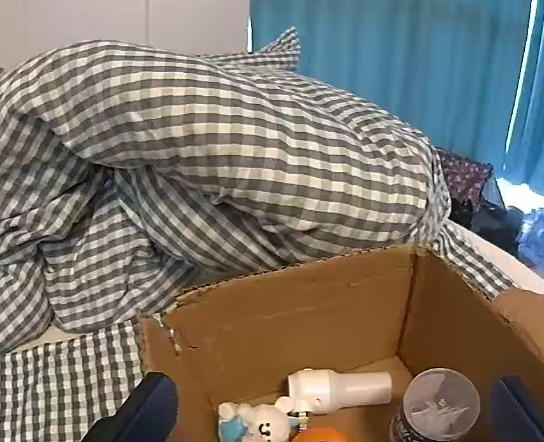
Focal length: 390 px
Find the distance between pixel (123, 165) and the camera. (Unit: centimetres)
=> 37.9 centimetres
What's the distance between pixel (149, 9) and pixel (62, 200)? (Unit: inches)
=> 37.0 inches
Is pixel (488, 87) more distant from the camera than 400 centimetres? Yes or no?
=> no
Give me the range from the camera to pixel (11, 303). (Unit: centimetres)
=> 42.3 centimetres
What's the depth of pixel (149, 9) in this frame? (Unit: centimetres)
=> 108.1 centimetres
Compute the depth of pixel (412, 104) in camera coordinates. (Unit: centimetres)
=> 170.6 centimetres
